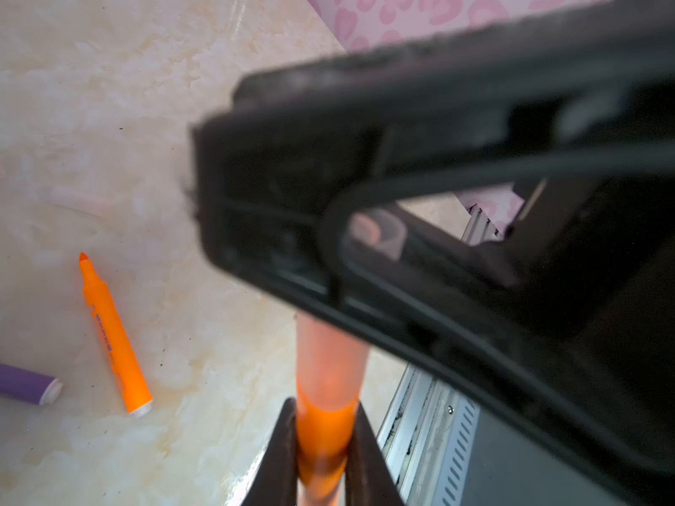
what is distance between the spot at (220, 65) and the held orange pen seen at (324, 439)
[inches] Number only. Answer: 17.5
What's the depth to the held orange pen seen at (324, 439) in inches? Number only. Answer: 2.7
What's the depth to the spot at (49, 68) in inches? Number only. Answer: 9.9
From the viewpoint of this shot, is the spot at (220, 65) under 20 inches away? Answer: Yep
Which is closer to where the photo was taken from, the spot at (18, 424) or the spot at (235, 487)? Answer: spot at (18, 424)
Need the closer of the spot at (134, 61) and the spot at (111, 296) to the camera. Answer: spot at (111, 296)
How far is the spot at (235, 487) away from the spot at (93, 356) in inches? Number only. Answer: 5.7
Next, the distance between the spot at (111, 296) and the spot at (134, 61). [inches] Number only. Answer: 10.0
